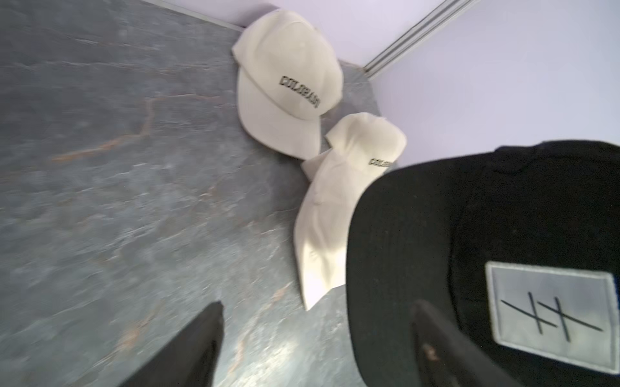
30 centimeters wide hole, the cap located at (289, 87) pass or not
Yes.

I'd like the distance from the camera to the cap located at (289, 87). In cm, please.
36.1

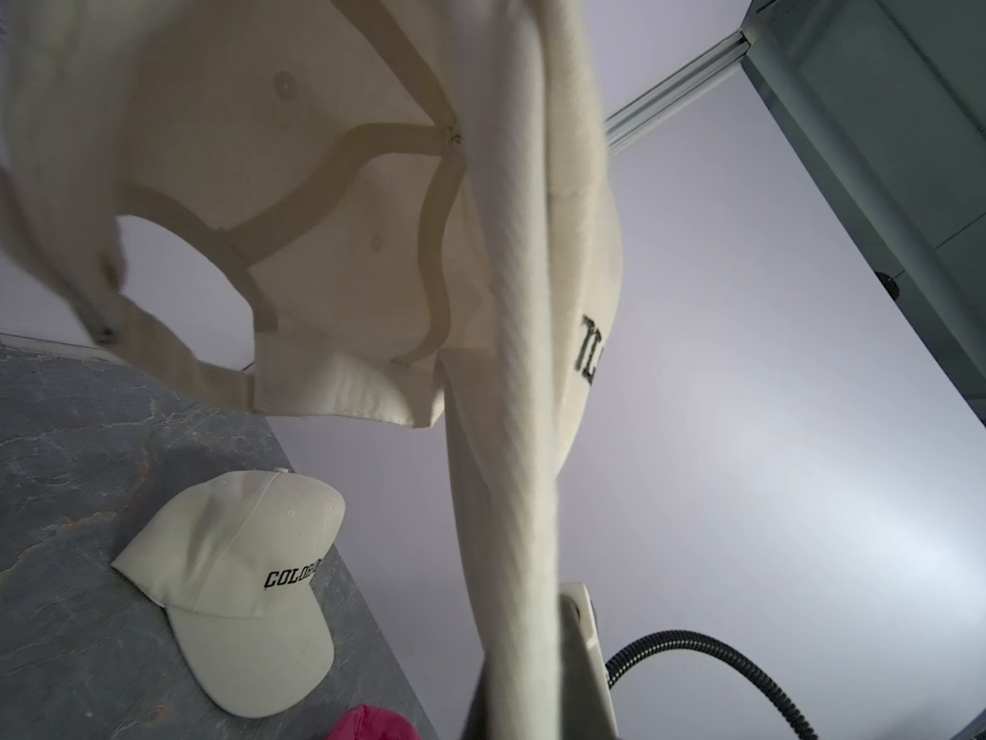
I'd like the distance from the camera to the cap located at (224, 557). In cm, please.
38.7

